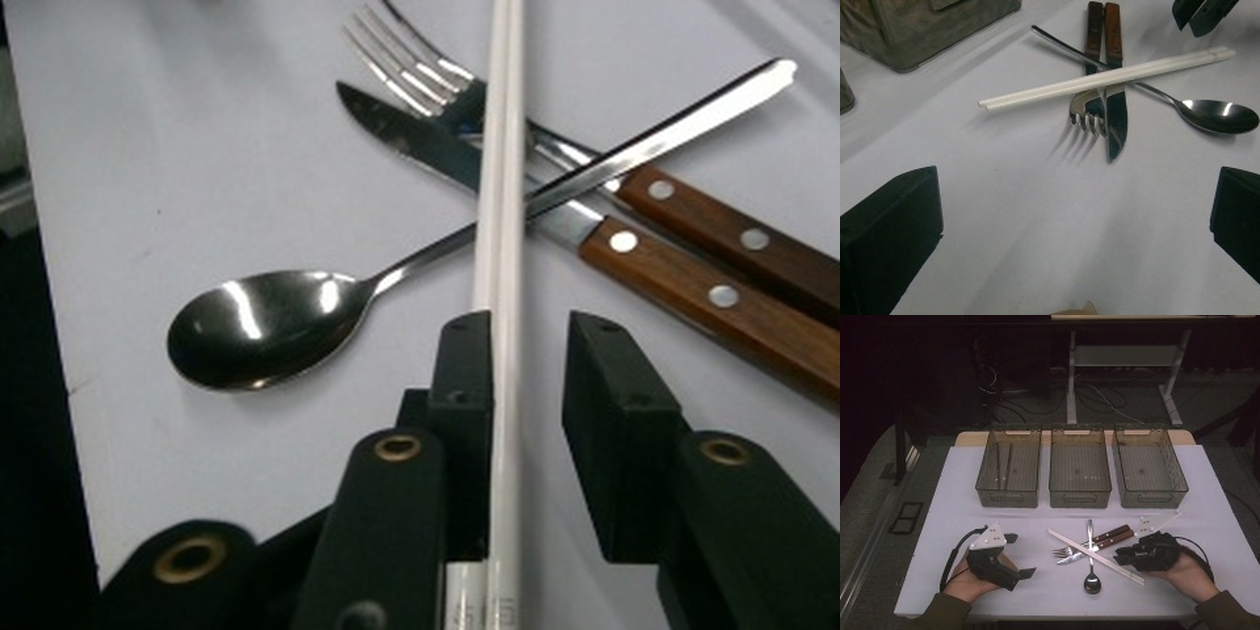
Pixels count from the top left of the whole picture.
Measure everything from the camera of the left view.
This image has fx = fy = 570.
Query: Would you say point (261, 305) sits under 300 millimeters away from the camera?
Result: Yes.
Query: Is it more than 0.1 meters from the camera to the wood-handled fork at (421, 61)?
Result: Yes.
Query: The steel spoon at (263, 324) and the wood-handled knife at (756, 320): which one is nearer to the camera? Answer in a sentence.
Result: Comparing how far the steel spoon at (263, 324) and the wood-handled knife at (756, 320) are from the camera, the nearer is the wood-handled knife.
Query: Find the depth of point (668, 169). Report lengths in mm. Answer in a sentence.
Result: Seen from the camera, point (668, 169) lies at a depth of 158 millimeters.
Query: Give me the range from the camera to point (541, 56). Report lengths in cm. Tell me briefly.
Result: Point (541, 56) sits 18.7 centimeters from the camera.
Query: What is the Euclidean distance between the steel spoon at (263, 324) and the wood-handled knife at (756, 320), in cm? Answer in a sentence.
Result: The vector from the steel spoon at (263, 324) to the wood-handled knife at (756, 320) has a length of 12.2 centimeters.
